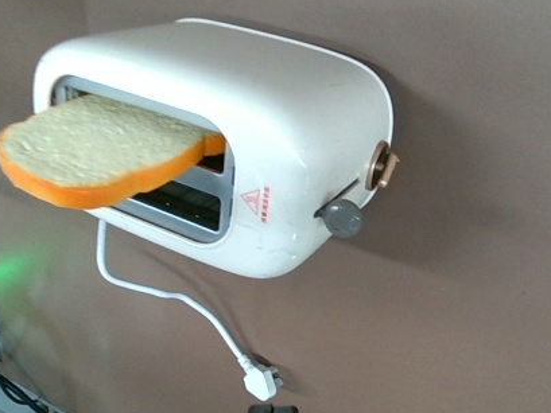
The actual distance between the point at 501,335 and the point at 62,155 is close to 14.9 in.
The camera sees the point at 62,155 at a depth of 12.2 in.
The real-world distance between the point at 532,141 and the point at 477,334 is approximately 7.1 in.
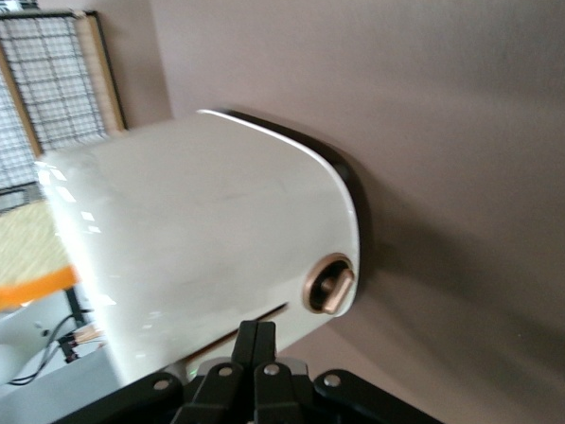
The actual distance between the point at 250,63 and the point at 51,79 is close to 23.2 in.
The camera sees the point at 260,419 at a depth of 3.1 in.
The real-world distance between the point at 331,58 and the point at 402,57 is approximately 2.0 in.
